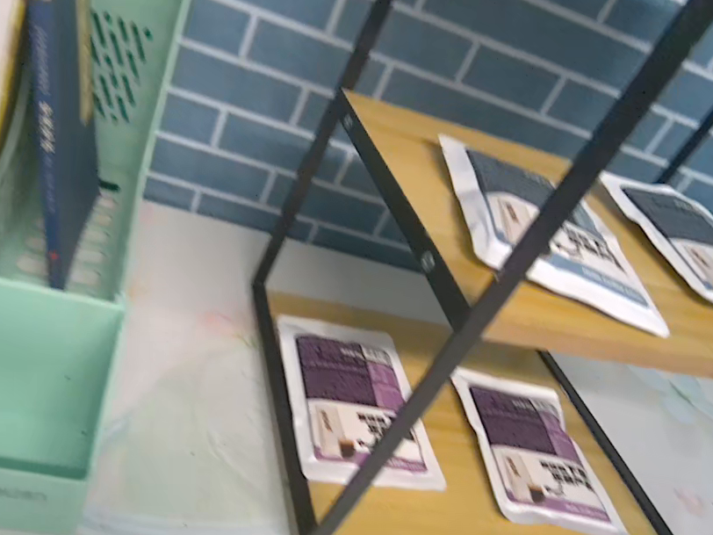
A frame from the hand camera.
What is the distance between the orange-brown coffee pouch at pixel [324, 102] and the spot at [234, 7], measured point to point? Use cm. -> I can't spot any orange-brown coffee pouch.
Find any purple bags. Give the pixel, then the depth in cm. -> [349, 401], 41 centimeters
